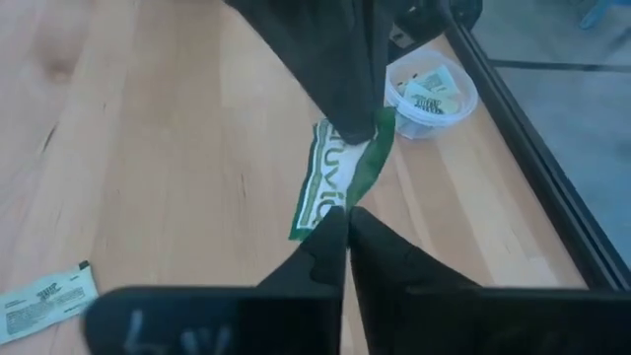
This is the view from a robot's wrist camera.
the cup at column 432, row 94 depth (inches)	13.5
depth excess of point column 511, row 52 over point column 184, row 236 (inches)	71.1
distance camera to point column 120, row 64 (inches)	13.2
point column 297, row 126 / the cup at column 432, row 94 distance (inches)	5.9
point column 121, row 211 to point column 97, row 191 straight line (inches)	1.1
Euclidean distance point column 511, row 52 to point column 120, row 64 (inches)	93.2
point column 190, row 112 distance from point column 184, row 236 (inches)	5.1
